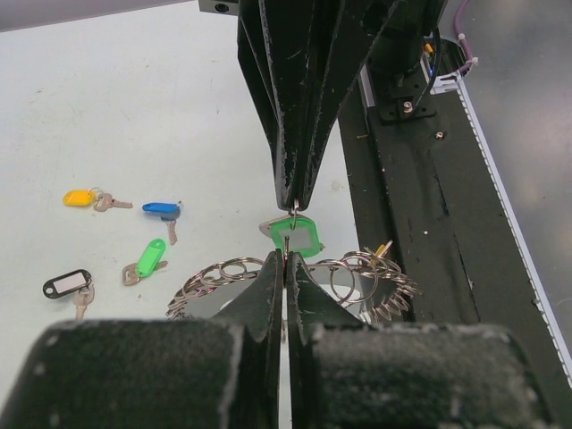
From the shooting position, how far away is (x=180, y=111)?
502mm

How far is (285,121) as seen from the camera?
0.13 meters

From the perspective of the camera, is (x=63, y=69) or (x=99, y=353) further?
(x=63, y=69)

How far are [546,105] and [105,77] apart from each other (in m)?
0.63

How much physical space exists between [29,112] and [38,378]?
0.66 m

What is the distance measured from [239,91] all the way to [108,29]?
30.5cm

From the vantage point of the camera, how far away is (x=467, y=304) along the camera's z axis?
1.122 feet

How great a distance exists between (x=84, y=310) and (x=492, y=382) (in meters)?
0.44

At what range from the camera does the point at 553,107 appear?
42.9 centimetres

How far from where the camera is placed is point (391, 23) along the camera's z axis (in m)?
0.38

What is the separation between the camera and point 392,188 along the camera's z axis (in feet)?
1.34

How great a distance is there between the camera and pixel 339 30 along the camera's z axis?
108 millimetres

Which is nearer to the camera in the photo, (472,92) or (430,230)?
(430,230)

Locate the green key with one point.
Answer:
(295,236)

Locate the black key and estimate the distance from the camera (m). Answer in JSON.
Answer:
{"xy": [67, 284], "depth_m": 0.384}

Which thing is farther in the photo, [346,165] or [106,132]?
[106,132]

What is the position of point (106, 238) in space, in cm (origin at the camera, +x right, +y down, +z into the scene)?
(-22.3, 2.6, 42.4)

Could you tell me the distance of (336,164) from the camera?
43.6 centimetres

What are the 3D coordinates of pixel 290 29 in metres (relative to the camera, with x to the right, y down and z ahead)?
(0.001, -0.058, 0.108)
